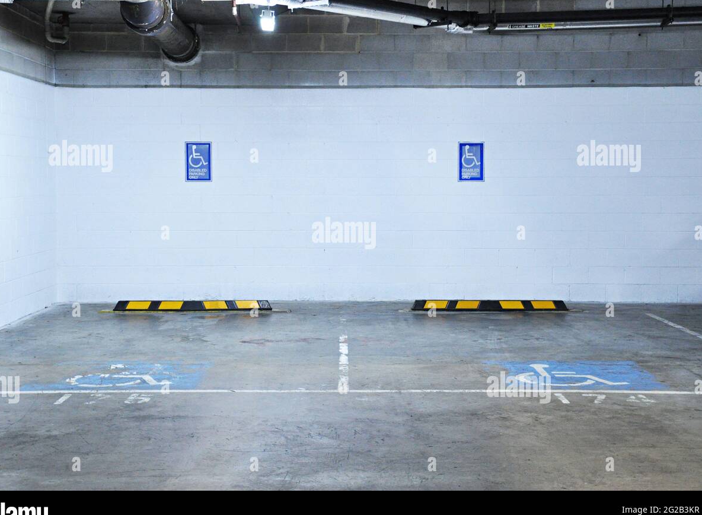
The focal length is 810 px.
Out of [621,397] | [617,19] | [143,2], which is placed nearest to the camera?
[621,397]

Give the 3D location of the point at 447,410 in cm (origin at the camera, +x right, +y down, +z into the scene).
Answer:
(74, 118, 626)

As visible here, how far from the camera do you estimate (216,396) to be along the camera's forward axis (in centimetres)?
668

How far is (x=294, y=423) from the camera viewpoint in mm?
5889

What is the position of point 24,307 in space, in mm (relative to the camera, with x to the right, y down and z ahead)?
(-4131, 627, 10274)

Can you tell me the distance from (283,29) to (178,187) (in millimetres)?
2662

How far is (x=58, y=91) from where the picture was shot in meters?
11.3

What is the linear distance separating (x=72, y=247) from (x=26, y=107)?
6.96 ft

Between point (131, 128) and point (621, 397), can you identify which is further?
point (131, 128)

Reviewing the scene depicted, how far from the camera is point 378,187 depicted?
1163 centimetres

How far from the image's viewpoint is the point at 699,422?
233 inches

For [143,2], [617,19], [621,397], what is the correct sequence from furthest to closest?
1. [617,19]
2. [143,2]
3. [621,397]

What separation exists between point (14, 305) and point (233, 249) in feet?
9.97

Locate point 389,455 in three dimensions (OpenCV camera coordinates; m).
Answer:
(0.25, 1.27, 5.22)

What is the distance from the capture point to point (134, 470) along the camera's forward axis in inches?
193

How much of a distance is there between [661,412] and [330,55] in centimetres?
718

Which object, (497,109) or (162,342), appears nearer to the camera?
(162,342)

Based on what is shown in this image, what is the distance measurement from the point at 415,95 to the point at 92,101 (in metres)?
4.54

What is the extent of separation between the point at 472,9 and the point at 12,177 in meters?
6.51

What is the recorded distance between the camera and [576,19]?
10.4 metres

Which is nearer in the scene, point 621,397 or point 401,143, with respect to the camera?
point 621,397
